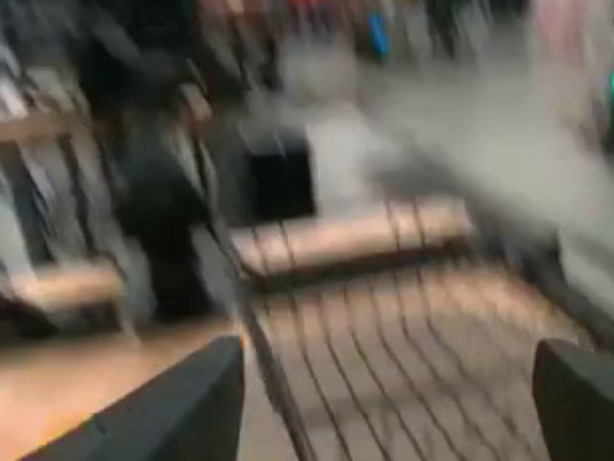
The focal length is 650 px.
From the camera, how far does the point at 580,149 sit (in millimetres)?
3487

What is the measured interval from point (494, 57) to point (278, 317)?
416.6cm

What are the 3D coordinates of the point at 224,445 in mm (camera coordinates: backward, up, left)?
(-91, -30, 11)

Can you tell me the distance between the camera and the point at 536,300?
63.9cm

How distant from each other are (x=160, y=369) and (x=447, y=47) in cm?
416.1

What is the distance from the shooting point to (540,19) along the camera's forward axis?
4.174m

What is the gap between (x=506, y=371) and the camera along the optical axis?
54.0 cm

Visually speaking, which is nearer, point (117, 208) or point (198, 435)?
point (198, 435)

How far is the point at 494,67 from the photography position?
4.449 metres

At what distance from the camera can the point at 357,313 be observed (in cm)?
66.0

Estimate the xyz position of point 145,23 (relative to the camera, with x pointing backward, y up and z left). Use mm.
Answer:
(-461, 142, 110)

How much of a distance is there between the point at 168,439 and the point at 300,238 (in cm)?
76.4

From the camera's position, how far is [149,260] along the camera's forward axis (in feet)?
2.213

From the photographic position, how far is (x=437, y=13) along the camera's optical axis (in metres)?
4.283

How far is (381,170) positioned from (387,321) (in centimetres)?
262.6

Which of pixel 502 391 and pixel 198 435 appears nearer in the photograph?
pixel 198 435

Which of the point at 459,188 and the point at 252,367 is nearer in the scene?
the point at 252,367

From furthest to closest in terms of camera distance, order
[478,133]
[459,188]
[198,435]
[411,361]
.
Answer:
[478,133], [459,188], [411,361], [198,435]

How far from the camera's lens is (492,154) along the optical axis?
3558 mm

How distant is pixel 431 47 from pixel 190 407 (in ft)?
14.961

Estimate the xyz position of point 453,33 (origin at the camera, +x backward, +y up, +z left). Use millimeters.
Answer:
(-4354, 1306, -980)

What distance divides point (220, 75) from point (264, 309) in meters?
0.296

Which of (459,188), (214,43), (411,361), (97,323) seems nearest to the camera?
(214,43)
